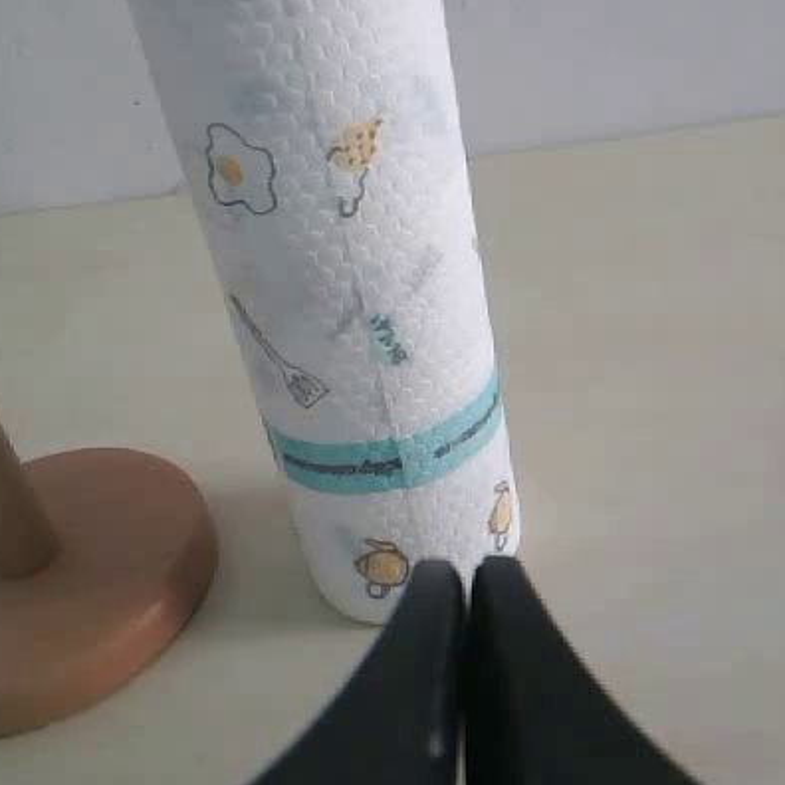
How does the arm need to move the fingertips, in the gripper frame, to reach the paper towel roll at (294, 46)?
The paper towel roll is 4.1cm to the left, 6.2cm up and 14.6cm forward.

